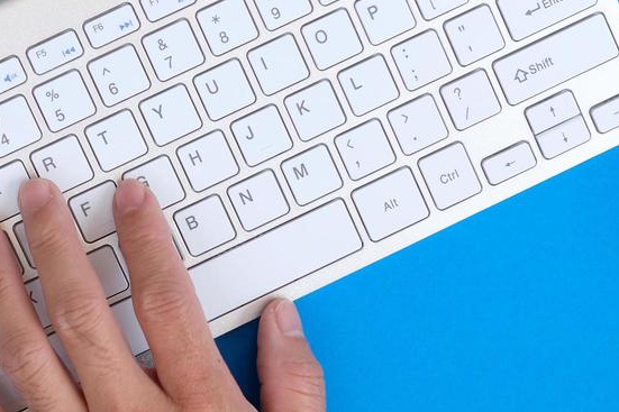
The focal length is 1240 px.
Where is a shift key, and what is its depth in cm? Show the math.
Position in the image: (556, 58)
Opposite edges: (500, 85), (612, 33)
Apparent size = sqrt((612 - 500)^2 + (85 - 33)^2) = 123 px
Actual size: about 3.9 cm
Depth = focal length * actual size / apparent size = 1240 * 3.9 / 123 = 39.3 cm
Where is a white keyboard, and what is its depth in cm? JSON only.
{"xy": [206, 95], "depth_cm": 38.8}
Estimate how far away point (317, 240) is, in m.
0.392
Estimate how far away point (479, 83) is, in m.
0.388
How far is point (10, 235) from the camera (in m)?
0.391
